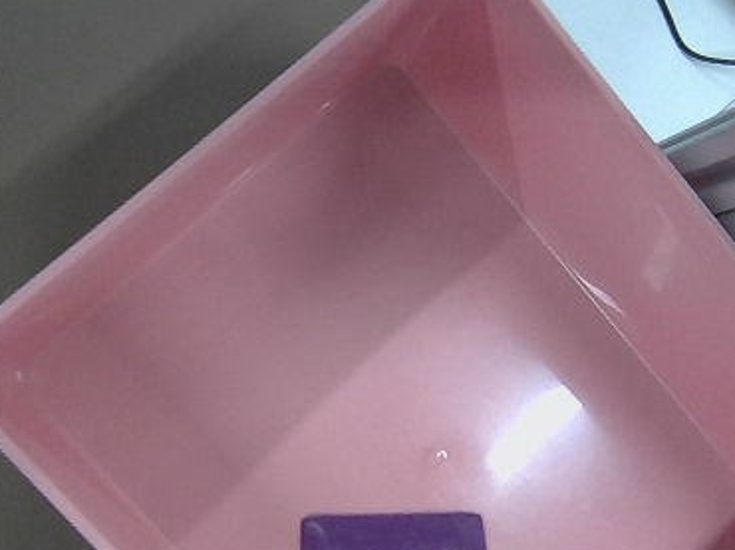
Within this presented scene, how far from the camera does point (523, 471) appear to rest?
42.8 centimetres

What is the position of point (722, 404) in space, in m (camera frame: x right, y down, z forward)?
(0.163, 0.060, 0.429)

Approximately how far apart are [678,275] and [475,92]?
115 millimetres

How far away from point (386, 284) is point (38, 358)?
0.505ft

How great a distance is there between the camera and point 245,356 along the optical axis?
0.399 metres

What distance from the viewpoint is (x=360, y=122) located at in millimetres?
428

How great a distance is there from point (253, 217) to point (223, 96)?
5.6 cm

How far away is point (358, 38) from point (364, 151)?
88mm

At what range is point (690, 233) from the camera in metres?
0.364

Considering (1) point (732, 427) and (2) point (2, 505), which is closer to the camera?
(2) point (2, 505)

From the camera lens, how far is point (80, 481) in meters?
0.352

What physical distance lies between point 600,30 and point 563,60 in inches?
11.00

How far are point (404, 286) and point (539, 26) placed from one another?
0.130 m

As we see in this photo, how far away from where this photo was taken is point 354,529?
0.486ft

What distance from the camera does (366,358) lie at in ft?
1.359

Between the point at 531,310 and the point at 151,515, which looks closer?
the point at 151,515

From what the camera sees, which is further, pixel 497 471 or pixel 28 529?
pixel 497 471

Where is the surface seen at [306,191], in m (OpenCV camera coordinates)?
(-0.027, -0.037, 0.417)

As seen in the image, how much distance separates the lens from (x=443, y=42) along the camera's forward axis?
401 millimetres

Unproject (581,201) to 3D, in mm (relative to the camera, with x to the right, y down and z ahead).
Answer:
(92, -31, 404)

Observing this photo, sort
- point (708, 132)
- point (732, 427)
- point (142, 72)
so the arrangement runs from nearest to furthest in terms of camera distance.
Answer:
point (708, 132) → point (142, 72) → point (732, 427)

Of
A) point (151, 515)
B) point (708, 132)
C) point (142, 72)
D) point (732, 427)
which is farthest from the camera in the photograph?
point (732, 427)

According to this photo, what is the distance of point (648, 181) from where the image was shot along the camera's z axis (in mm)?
363
